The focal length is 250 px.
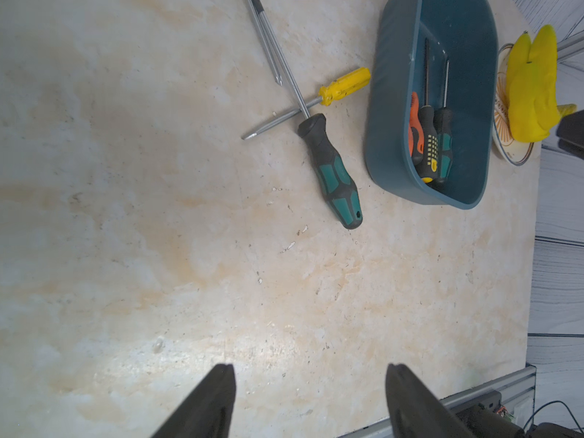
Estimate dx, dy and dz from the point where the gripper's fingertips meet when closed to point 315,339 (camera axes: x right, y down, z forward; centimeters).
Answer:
(2.1, 6.2, 15.3)

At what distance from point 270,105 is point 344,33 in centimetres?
12.9

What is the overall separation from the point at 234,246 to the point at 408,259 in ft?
0.774

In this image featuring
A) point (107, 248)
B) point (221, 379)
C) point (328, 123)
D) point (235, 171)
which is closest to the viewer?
point (221, 379)

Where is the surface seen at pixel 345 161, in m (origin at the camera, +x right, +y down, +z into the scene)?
(0.060, -0.059, 0.272)

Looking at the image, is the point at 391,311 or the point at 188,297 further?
the point at 391,311

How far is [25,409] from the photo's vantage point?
0.146 m

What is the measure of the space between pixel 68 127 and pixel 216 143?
0.292ft

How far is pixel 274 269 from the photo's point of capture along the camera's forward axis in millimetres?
226

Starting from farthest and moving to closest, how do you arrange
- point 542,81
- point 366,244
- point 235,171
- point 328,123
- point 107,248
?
1. point 542,81
2. point 366,244
3. point 328,123
4. point 235,171
5. point 107,248

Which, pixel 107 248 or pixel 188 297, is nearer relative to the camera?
pixel 107 248

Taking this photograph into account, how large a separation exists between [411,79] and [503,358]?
0.559 metres

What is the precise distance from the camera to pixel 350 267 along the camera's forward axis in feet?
0.888

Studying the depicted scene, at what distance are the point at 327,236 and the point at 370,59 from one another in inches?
8.06

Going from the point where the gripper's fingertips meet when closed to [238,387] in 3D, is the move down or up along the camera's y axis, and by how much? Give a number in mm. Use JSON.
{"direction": "down", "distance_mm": 81}

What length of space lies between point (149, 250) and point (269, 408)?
0.168m

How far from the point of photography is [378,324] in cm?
29.1

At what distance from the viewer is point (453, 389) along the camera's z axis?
14.69 inches

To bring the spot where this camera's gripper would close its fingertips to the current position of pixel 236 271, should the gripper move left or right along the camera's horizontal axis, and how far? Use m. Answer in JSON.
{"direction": "left", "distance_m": 0.051}

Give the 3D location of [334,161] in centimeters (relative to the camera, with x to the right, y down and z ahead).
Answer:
(4.0, -4.9, 22.9)

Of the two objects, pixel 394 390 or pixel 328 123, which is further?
pixel 328 123

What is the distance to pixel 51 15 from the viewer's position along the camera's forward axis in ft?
0.522

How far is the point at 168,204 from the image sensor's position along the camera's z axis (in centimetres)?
18.6

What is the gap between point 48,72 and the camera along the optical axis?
0.157 m

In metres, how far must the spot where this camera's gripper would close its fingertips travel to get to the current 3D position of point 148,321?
0.137

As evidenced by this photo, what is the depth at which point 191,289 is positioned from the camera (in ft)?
0.627

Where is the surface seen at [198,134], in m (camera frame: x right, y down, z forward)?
(-0.072, -0.061, 0.197)
